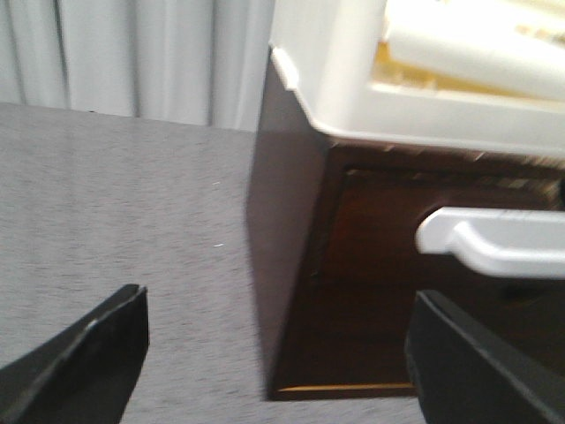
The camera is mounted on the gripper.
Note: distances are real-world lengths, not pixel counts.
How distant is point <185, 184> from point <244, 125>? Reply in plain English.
The 3D distance between point <244, 125> and point <185, 184> comes to 21.4 centimetres.
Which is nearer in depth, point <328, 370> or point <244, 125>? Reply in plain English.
Comparing point <328, 370> with point <244, 125>, the nearer to the camera is point <328, 370>.
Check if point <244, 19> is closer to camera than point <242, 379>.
nope
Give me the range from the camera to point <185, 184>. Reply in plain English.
The depth at point <185, 184> is 57.9 centimetres.
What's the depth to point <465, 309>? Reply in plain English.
Point <465, 309> sits 31.4 centimetres from the camera.
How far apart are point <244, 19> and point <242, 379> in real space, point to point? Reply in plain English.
The segment joining point <244, 19> and point <242, 379> has a length of 52.0 centimetres.
